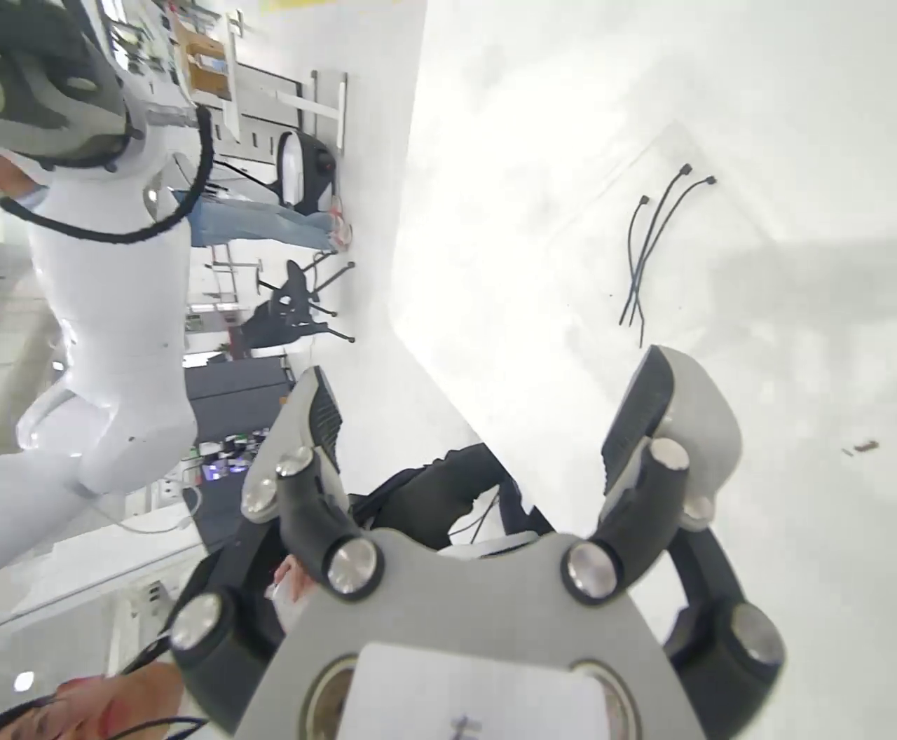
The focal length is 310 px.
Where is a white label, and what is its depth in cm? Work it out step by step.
Position in the image: (406, 692)
Endpoints: (350, 691), (603, 691)
Size in pixels = 603 - 350 = 253 px
Real size ≈ 3.8 cm
Distance from the camera = focal length * real size / size in pixels = 310 * 3.8 / 253 = 4.7 cm
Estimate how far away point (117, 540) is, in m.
3.461
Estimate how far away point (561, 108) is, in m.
0.230
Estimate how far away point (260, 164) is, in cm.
290.4
